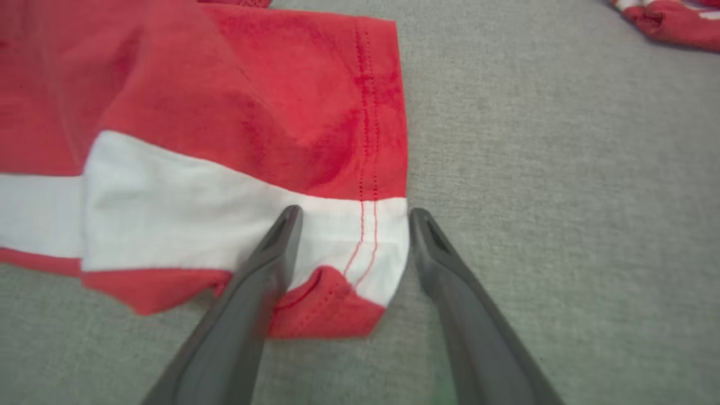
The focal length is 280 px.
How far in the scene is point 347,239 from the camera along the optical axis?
0.098 meters

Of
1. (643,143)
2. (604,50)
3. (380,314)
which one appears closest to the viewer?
(380,314)

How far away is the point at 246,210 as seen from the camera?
94mm

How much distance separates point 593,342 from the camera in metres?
0.075

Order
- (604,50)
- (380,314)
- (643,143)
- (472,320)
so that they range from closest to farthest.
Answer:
(472,320)
(380,314)
(643,143)
(604,50)

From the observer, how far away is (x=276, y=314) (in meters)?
0.087

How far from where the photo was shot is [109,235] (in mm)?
73

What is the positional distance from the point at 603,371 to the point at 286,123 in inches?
5.10

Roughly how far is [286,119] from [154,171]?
5.1 centimetres

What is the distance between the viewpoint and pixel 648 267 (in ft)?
0.273

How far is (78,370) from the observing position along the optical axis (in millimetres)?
84

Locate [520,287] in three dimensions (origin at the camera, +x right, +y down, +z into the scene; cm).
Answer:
(5.0, 2.8, 8.5)

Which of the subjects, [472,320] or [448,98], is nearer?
[472,320]

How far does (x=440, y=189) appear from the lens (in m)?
0.103

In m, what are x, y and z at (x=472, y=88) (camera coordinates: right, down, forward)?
(0.053, -0.051, 0.128)

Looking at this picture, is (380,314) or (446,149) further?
(446,149)

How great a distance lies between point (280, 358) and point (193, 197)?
0.056 m

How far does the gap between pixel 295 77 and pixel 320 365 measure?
0.371 feet

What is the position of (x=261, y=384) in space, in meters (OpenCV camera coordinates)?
(-0.028, 0.054, 0.079)

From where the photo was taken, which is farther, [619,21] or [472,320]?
[619,21]

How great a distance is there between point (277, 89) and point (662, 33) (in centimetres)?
20.4

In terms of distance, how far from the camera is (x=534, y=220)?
0.094 m

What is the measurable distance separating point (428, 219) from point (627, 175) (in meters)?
0.078
